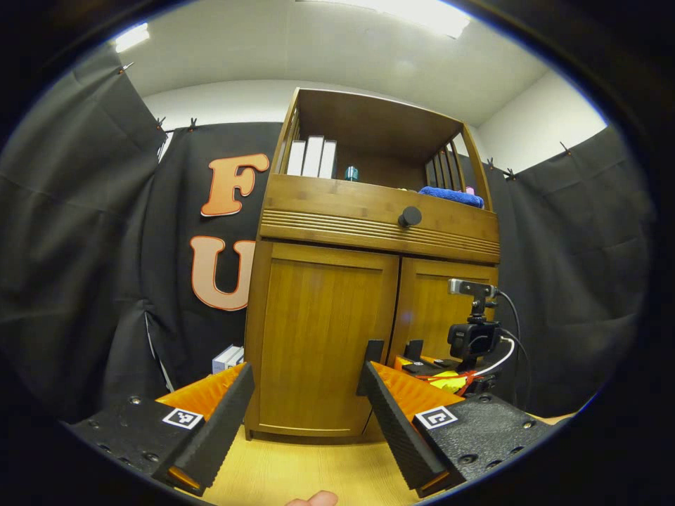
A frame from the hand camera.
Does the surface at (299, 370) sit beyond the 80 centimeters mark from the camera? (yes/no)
No.
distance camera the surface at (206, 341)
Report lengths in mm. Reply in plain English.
In this image, the depth of the surface at (206, 341) is roughly 753 millimeters.
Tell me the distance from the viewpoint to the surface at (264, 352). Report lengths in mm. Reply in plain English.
The range from the camera to the surface at (264, 352) is 385 millimeters.
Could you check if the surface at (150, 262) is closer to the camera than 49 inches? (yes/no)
Yes.
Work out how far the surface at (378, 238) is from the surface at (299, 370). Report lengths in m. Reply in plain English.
The actual distance between the surface at (378, 238) and the surface at (299, 370) is close to 0.341 meters.
